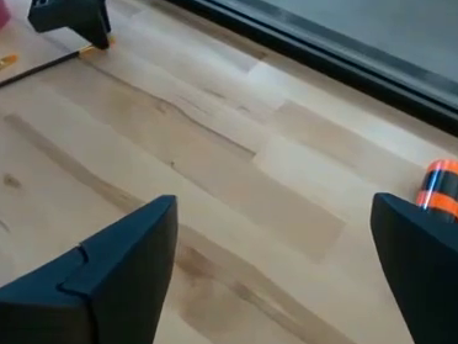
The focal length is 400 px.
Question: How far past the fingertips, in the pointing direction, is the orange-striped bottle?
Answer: ~17.1 centimeters

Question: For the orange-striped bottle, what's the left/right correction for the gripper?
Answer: 13.5 centimeters to the right

